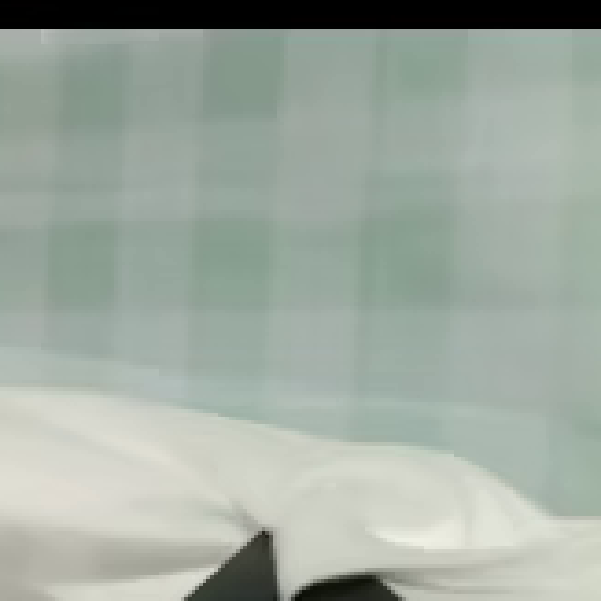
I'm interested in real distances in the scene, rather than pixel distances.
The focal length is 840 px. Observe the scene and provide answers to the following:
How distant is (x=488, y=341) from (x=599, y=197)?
0.220 feet

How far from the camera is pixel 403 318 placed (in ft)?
1.150

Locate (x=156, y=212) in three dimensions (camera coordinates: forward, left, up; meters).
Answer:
(0.405, 0.068, 0.042)

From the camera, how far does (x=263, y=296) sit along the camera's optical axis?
378 millimetres

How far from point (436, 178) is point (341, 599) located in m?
0.235

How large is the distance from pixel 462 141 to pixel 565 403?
0.369 ft

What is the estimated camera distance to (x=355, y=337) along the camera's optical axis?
35.8cm

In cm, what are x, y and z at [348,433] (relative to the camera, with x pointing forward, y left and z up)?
(35.4, -2.0, -5.6)

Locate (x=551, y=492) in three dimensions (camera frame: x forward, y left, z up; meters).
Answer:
(0.320, -0.096, -0.073)

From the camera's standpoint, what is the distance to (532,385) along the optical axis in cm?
32.7

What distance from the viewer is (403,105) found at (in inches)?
14.31

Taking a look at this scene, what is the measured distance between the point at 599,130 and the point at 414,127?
73mm

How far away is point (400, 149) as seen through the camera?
1.186ft

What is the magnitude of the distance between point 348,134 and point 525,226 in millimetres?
87

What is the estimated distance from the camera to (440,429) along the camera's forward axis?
1.113 ft

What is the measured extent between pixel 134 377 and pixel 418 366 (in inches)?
5.44

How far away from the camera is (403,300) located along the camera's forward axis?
352 mm

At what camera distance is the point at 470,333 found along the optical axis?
13.35 inches
